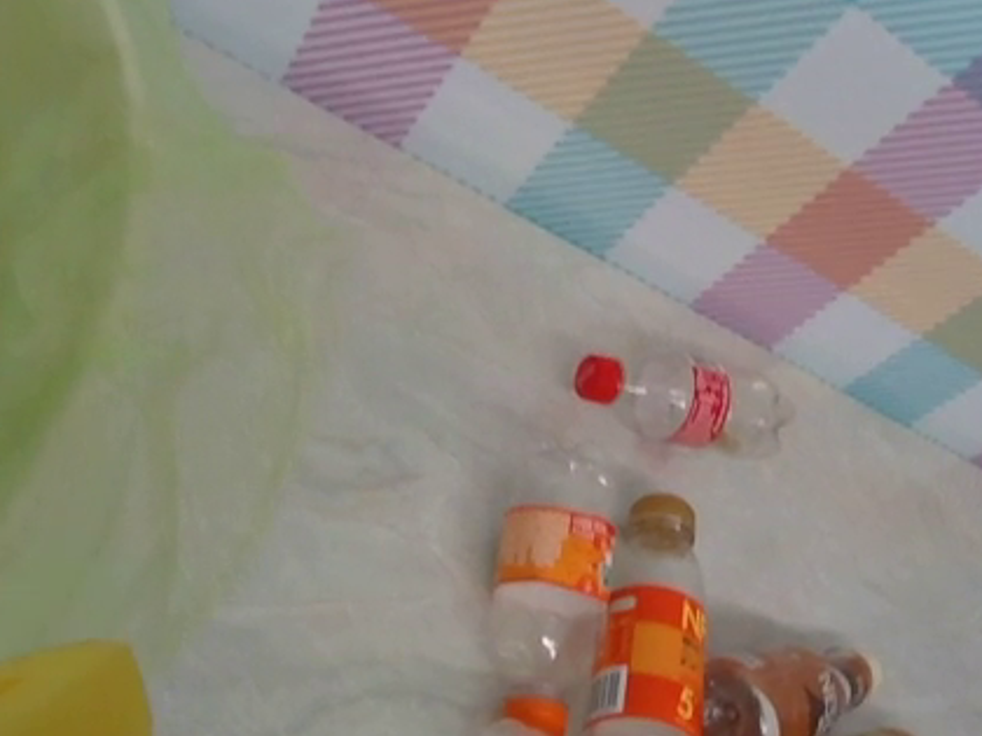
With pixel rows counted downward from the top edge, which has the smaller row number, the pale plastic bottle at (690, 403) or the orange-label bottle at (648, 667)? the pale plastic bottle
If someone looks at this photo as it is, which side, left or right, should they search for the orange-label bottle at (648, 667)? right
